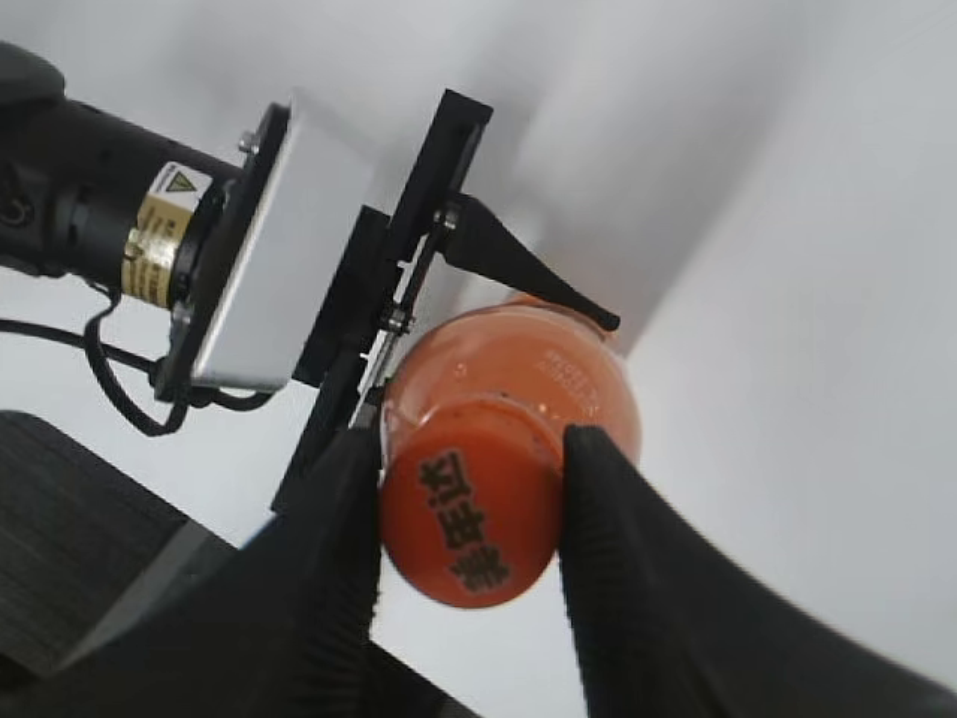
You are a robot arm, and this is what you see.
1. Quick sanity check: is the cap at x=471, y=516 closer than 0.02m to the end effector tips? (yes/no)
Yes
